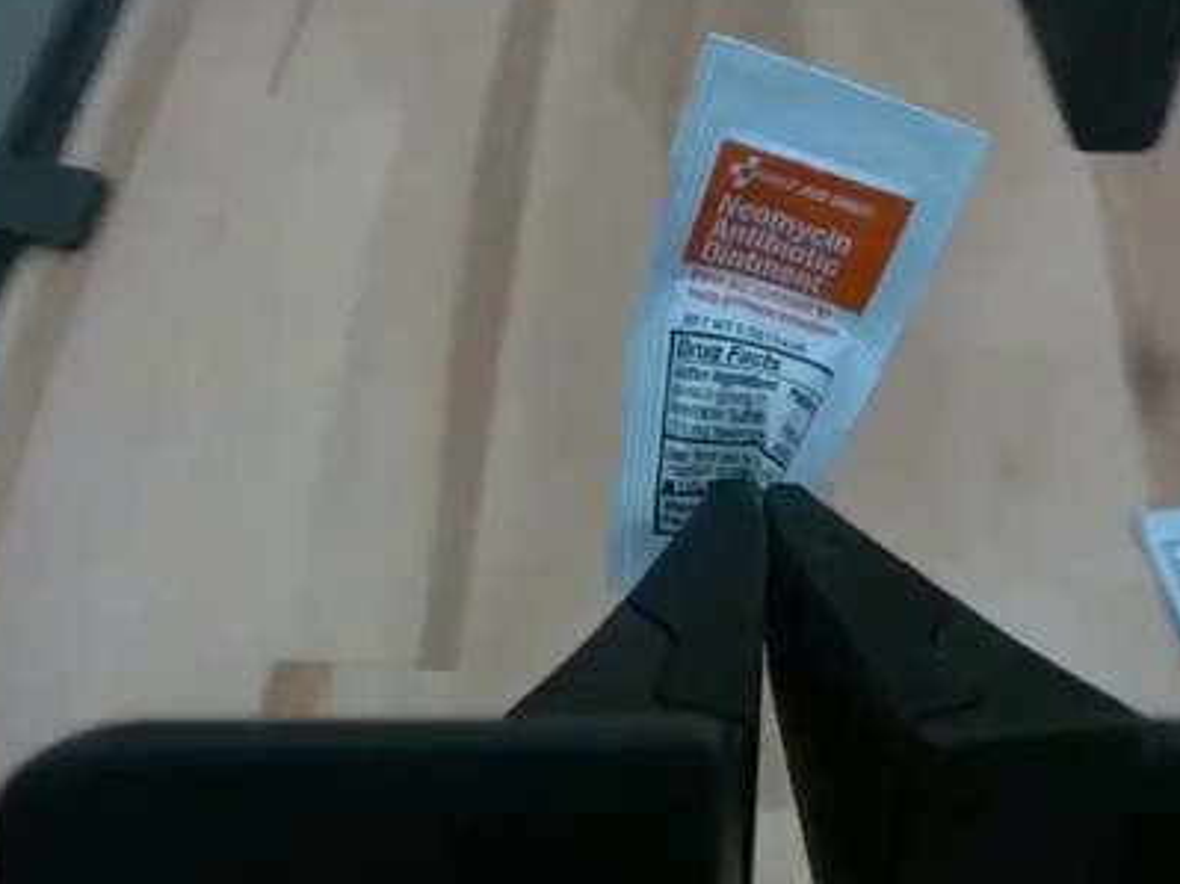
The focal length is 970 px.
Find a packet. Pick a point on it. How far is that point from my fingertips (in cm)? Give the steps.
Where the fingertips would meet: pixel (767, 518), depth ~ 10.9 cm
Packet: pixel (773, 308), depth ~ 10.9 cm
Ahead = object depth - fingertip depth = 10.9 - 10.9 = 0.0 cm
Right of the fingertips ~ 0.1 cm
Down from the fingertips ~ -2.4 cm
Straight-line distance = sqrt(ahead**2 + right**2 + down**2) = sqrt(0.0**2 + 0.1**2 + (-2.4)**2) = 2.4 cm
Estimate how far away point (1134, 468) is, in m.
0.261
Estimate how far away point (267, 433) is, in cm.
26.0
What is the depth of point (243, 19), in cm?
32.9
